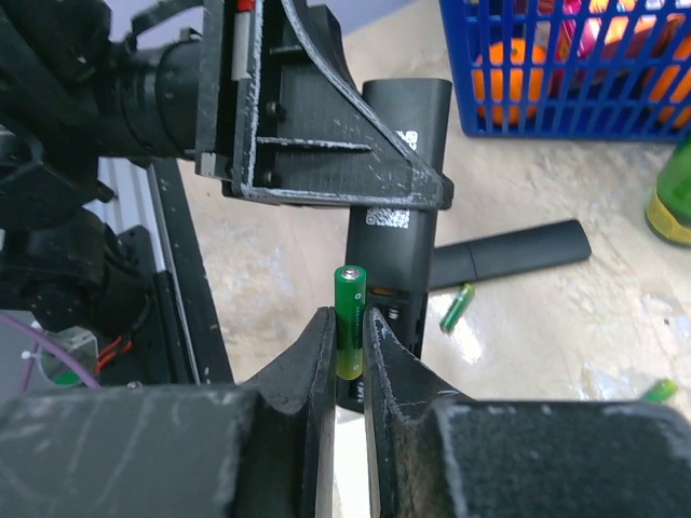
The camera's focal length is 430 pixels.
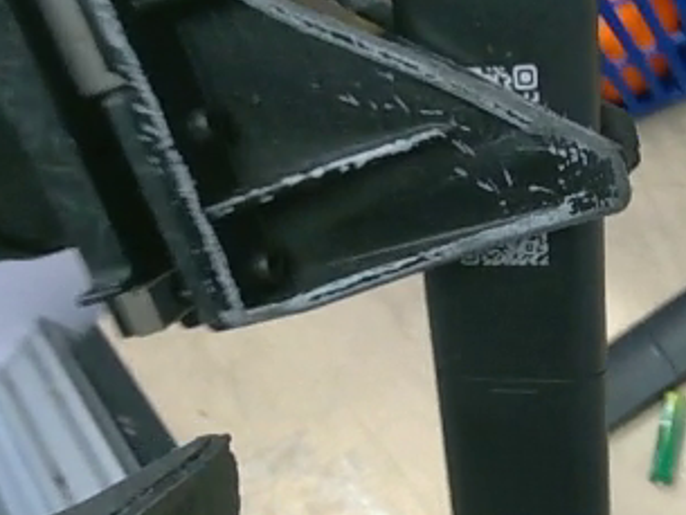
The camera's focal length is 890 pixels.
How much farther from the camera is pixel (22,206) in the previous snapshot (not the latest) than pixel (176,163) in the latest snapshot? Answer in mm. 60 mm
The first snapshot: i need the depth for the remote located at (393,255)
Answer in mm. 183 mm
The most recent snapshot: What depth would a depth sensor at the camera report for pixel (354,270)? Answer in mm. 176 mm
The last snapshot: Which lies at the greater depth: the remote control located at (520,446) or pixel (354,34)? the remote control located at (520,446)
